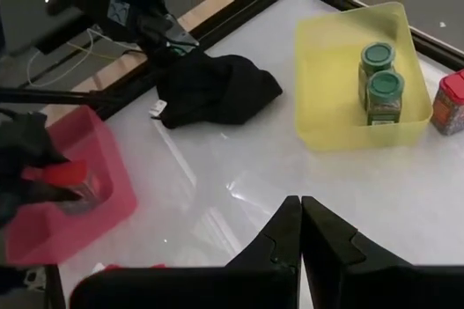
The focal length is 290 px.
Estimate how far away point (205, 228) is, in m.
0.442
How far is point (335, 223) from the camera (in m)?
0.080
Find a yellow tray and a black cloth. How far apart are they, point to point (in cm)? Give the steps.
Yellow tray: at (334, 35), depth ≈ 54.3 cm
Black cloth: at (216, 91), depth ≈ 51.2 cm
Gap across the image ≈ 24.6 cm
Depth gap = 54.3 - 51.2 = 3.1 cm
Total distance = sqrt(gap across the image^2 + depth gap^2) = sqrt(24.6^2 + 3.1^2) = 24.8 cm
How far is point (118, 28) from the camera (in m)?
0.516
